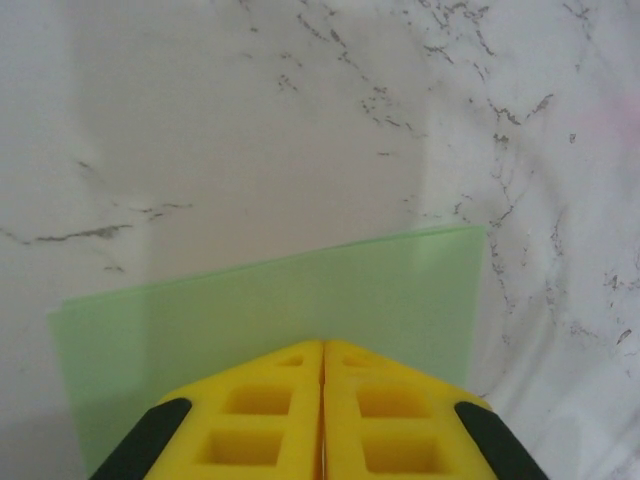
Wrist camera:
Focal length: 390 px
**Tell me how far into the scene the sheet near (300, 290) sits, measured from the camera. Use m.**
0.09 m from the camera.

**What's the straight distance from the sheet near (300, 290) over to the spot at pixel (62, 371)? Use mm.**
They're about 45 mm apart.

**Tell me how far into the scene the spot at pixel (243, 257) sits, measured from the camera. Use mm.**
Roughly 77 mm.

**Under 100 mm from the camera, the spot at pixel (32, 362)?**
Yes

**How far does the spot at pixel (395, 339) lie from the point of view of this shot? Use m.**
Looks like 0.11 m.

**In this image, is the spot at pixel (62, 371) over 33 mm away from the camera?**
Yes

